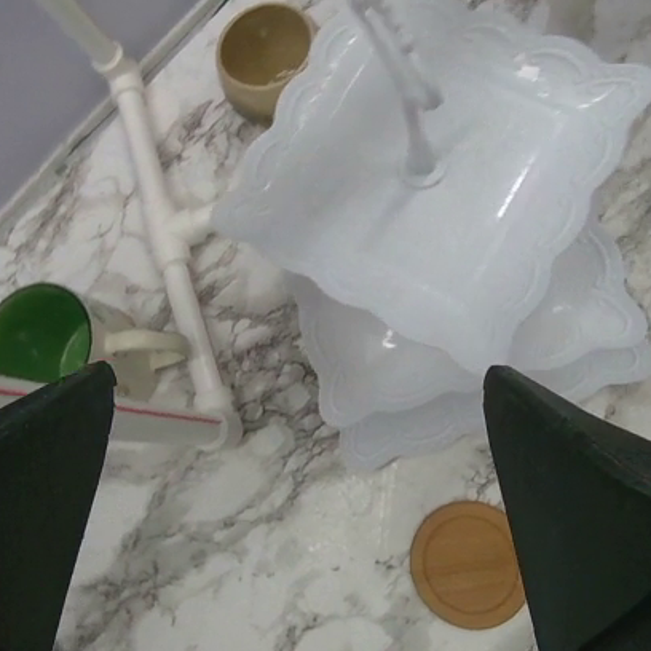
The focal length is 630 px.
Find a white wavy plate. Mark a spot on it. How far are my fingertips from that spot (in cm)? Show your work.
Where the fingertips would meet: pixel (297, 380), depth ≈ 14.9 cm
White wavy plate: pixel (450, 260), depth ≈ 26.8 cm
Ahead = object depth - fingertip depth = 26.8 - 14.9 = 11.9 cm
Right of the fingertips ≈ 6.0 cm
Down from the fingertips ≈ -3.6 cm
Total distance = √(ahead² + right² + down²) = √(11.9² + 6.0² + (-3.6)²) = 13.8 cm
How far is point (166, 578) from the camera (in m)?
0.520
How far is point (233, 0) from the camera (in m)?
0.648
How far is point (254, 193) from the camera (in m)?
0.291
